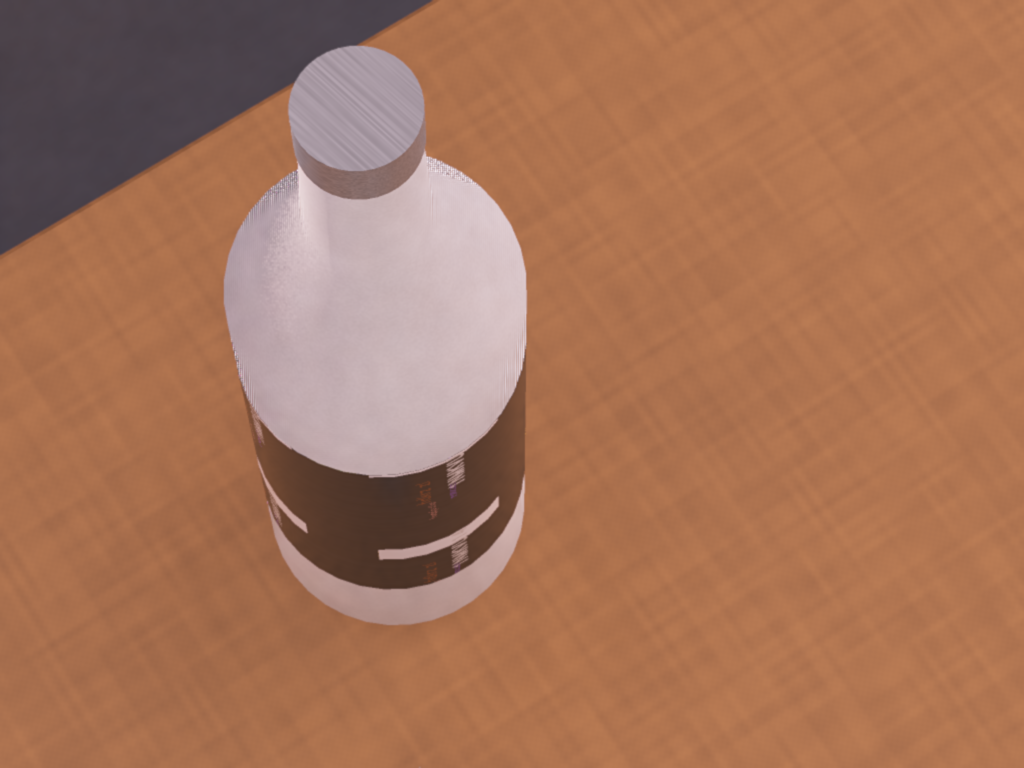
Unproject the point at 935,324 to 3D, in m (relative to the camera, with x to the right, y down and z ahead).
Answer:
(0.129, -0.018, 1.097)

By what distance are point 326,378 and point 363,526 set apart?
0.100m

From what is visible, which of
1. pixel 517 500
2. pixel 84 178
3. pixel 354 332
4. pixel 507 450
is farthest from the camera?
pixel 84 178

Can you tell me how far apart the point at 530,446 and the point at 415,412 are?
200 mm

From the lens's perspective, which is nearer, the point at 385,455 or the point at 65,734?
the point at 385,455

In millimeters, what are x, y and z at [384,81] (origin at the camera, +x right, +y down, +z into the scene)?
(-28, -67, 796)

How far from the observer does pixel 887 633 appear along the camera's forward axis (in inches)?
41.97

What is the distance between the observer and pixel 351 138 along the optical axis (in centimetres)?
79.1

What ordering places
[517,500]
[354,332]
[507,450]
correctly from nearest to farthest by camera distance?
[354,332] → [507,450] → [517,500]

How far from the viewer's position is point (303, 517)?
988mm

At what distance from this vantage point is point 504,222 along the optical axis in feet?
2.965

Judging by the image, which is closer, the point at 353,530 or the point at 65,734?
the point at 353,530

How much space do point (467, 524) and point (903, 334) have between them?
0.176 meters

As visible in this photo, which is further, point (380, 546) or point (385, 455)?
point (380, 546)

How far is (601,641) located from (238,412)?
13.0 cm

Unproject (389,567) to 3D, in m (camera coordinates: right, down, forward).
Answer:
(-0.034, 0.051, 1.007)

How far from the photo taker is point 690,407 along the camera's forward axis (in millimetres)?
1089

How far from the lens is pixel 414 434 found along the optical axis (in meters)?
0.897

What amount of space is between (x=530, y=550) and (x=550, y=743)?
0.059 m

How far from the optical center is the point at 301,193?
82.9 cm

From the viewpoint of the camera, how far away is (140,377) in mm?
1092

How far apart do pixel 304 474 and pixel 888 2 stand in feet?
0.962

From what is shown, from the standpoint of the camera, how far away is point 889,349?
1095mm
